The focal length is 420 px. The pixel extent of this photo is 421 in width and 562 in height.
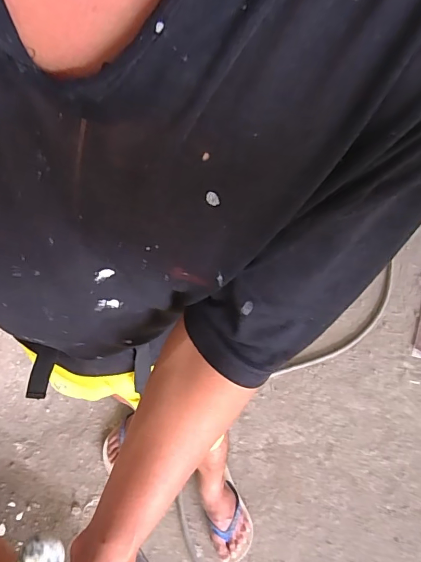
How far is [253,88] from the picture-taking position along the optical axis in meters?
0.180

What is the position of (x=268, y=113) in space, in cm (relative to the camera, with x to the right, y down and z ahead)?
(2.3, -6.7, 18.7)

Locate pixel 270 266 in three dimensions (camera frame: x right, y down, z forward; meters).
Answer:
(0.037, -0.007, 0.275)

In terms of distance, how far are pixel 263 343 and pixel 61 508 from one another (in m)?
1.093

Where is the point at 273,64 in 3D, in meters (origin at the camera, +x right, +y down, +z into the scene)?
(0.023, -0.081, 0.176)

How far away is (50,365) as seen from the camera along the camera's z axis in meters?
0.512

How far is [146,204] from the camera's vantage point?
21.9 centimetres

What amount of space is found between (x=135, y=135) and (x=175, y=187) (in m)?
0.033

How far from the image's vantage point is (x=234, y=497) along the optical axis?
3.685ft

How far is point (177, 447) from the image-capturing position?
0.334 m

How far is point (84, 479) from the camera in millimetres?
1146

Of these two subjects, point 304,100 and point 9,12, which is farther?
point 304,100

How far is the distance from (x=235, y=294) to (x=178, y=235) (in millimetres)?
83

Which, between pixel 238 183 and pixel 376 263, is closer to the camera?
pixel 238 183

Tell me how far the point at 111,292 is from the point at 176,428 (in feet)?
0.413

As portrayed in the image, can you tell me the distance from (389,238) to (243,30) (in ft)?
0.556

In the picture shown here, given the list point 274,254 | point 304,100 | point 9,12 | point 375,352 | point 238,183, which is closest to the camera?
point 9,12

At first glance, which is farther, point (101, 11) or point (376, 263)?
point (376, 263)

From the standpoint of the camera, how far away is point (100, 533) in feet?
1.057

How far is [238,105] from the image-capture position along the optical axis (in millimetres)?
182

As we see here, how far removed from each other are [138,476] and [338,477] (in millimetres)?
1105

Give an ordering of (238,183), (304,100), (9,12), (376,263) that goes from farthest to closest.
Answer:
(376,263), (238,183), (304,100), (9,12)

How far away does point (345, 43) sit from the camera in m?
0.176
